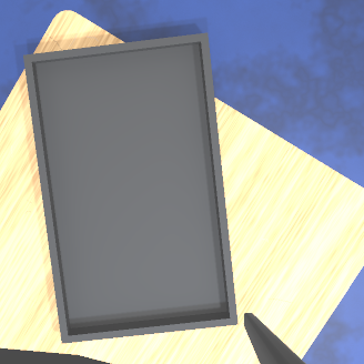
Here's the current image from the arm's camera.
Looking down the gripper's axis, the fingertips are behind the tray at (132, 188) by 239 mm.
The left-right offset of the tray with respect to the end effector is 9 mm right.
